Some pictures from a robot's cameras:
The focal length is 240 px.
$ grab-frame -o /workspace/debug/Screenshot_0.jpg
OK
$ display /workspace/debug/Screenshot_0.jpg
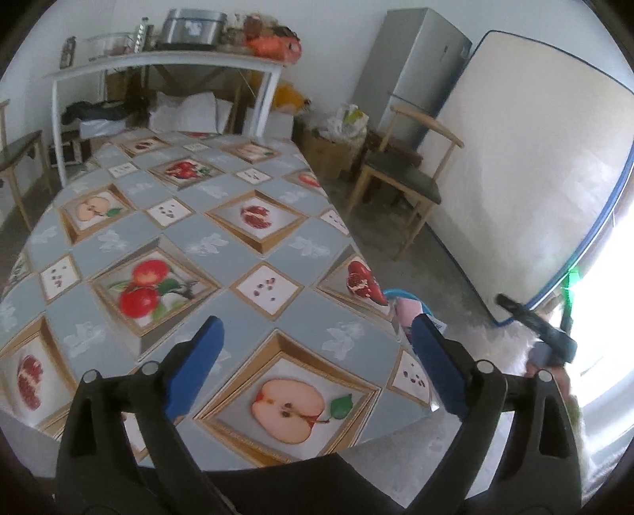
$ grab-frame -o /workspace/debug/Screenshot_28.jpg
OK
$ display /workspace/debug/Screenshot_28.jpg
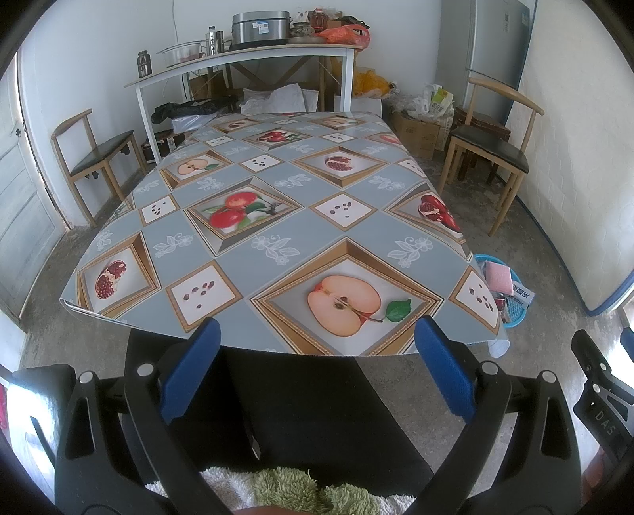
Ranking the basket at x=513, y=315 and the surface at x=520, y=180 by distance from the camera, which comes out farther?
The surface at x=520, y=180.
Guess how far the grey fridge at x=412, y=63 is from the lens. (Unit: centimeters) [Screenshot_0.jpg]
134.2 cm.
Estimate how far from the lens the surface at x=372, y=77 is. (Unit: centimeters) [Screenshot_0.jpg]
170.4 cm.
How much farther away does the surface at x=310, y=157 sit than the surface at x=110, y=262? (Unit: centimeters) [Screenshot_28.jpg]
19.2 cm.
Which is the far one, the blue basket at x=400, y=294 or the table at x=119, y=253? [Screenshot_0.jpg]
The blue basket.
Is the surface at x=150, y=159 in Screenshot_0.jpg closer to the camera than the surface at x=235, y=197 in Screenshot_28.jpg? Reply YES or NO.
NO.
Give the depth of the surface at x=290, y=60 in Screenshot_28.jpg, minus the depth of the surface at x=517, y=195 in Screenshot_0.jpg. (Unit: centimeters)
55.9 cm.
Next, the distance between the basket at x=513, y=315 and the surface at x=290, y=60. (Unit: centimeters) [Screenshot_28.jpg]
227.4 cm.
